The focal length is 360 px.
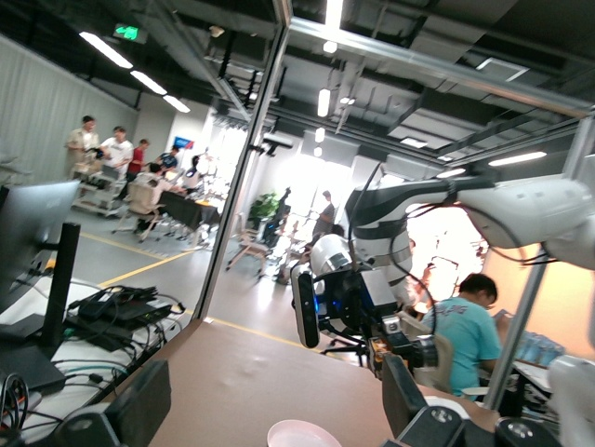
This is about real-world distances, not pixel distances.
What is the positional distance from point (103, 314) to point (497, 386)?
4.793ft

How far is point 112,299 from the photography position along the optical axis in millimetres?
1128

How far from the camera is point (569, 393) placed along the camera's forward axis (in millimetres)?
787

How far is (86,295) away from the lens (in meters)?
1.209

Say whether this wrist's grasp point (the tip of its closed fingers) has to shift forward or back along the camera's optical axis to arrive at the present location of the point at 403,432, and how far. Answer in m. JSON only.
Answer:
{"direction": "back", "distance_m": 0.058}

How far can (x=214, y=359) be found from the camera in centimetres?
111.9

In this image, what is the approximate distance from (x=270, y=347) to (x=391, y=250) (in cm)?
89.3

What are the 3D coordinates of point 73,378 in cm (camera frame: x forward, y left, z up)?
(81.4, 51.6, -34.4)

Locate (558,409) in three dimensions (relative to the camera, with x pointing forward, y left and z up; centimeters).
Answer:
(80.9, -58.3, -41.0)

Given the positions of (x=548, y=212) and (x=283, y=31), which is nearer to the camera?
(x=548, y=212)

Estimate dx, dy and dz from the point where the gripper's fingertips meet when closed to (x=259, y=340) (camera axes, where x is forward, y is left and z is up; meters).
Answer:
(1.208, 0.144, -0.367)

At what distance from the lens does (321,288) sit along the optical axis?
51.2 centimetres

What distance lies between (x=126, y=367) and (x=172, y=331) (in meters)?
0.292

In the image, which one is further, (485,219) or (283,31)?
(283,31)

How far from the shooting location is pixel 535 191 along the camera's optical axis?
571 mm

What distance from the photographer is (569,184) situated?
58.0 centimetres

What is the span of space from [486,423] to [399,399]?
1446mm

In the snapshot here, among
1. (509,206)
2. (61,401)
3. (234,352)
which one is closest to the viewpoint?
(509,206)

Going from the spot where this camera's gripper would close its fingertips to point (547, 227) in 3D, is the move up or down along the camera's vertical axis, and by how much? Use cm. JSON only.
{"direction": "up", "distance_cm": 6.2}

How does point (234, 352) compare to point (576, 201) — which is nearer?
point (576, 201)

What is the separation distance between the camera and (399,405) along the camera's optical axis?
0.399ft

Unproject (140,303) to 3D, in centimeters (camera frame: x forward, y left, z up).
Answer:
(122.8, 54.6, -25.8)

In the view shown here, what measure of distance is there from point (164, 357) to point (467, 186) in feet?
3.032

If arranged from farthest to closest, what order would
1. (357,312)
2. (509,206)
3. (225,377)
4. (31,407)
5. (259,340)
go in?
(259,340), (225,377), (31,407), (509,206), (357,312)

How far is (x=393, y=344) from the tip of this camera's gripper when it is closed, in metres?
0.299

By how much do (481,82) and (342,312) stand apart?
115.2 centimetres

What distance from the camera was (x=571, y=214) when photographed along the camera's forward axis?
0.563 metres
